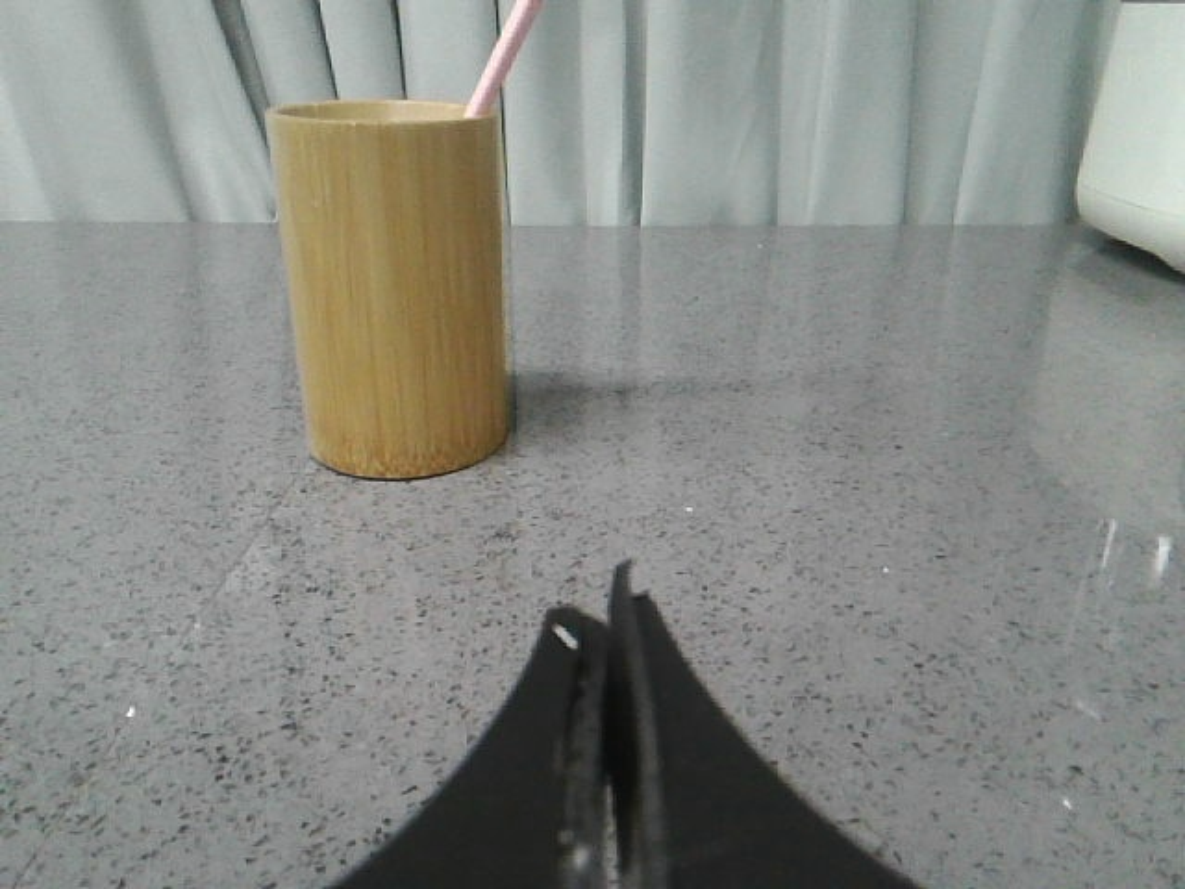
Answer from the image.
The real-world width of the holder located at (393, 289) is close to 3 inches.
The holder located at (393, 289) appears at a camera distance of 12 inches.
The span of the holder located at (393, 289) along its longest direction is 6 inches.
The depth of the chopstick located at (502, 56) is 13 inches.
